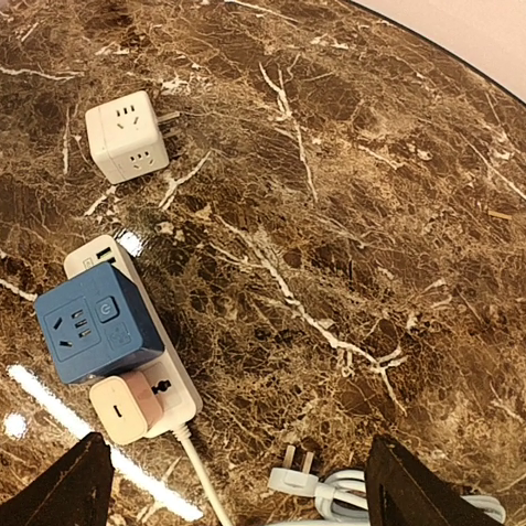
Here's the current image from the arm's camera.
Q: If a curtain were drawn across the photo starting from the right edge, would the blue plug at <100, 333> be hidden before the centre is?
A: no
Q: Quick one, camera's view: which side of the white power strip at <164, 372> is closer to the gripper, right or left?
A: right
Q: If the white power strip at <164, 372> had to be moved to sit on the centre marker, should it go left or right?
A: right
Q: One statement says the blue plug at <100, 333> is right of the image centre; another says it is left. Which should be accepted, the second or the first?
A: the second
